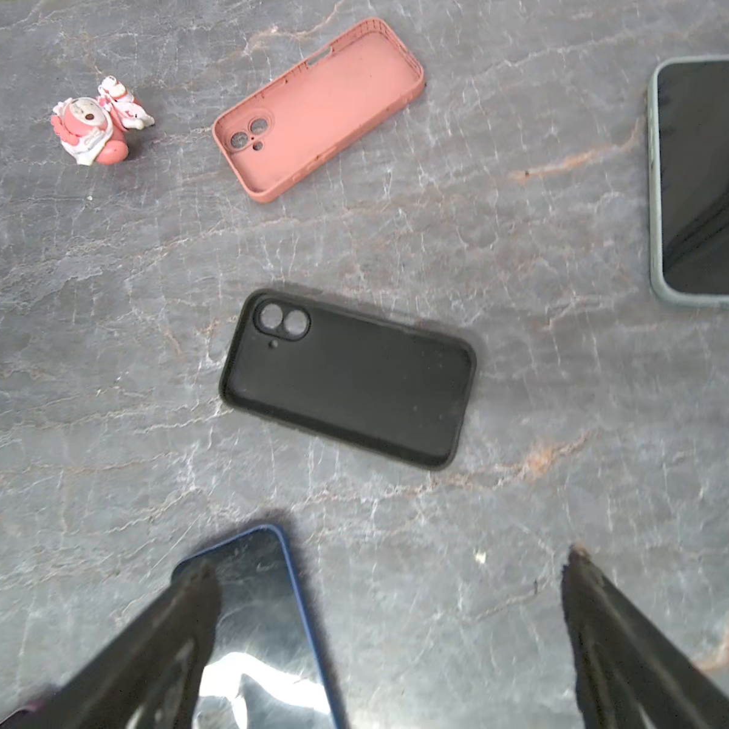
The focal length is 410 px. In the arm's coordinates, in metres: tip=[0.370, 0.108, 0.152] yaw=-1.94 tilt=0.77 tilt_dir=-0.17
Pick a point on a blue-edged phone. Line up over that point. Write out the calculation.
Blue-edged phone: pixel (264, 681)
Spot straight below the gripper: (429, 523)
Offset right in the picture ≈ -0.092 m
Offset up in the picture ≈ -0.076 m
Picture right, in the arm's axes = (cos(yaw), sin(yaw)) = (cos(-1.94), sin(-1.94)) = (-0.361, -0.933)
Picture up, in the arm's axes = (-sin(yaw), cos(yaw)) = (0.933, -0.361)
Move = offset right · picture right + offset up · picture up = -0.092 · (-0.361, -0.933) + (-0.076) · (0.933, -0.361) = (-0.038, 0.113) m
New position = tip + move = (0.370, 0.108) + (-0.038, 0.113) = (0.332, 0.221) m
Length of the move = √((-0.038)² + 0.113²) = 0.119 m
Lined up already (within 0.02 m)? 0.119 ≥ 0.02, so no
